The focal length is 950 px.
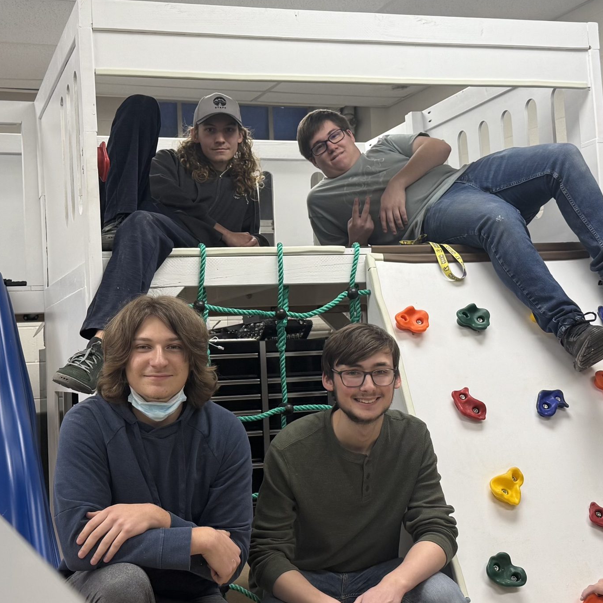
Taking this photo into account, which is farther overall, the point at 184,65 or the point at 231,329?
the point at 231,329

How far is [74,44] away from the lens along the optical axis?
107 inches

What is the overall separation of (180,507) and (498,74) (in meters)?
1.79

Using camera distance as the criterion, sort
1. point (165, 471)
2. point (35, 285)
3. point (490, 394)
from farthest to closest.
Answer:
point (35, 285) > point (490, 394) > point (165, 471)

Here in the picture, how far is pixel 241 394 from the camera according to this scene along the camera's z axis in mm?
3114

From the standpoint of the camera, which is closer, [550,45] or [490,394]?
[490,394]

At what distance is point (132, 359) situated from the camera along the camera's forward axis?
1939mm

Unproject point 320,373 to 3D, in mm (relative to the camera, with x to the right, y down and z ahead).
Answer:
(62, 235, 3156)

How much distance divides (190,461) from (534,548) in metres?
0.89

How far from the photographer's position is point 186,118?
6.60 metres

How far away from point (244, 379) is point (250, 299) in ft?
0.97

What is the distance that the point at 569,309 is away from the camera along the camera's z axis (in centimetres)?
260

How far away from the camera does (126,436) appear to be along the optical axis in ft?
6.31

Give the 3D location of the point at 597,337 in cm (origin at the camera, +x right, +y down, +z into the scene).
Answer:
(76, 9, 249)

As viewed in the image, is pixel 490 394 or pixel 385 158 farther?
pixel 385 158

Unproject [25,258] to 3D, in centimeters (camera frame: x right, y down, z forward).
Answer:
(-115, -18, 388)

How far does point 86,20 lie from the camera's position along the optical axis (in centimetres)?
260

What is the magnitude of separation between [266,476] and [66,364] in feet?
2.32

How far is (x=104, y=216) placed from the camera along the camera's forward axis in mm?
2766

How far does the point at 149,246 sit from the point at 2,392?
1131mm

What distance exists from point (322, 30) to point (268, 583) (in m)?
1.64

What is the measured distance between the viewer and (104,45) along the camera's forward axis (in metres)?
2.62

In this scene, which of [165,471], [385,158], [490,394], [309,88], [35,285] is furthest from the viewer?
[309,88]
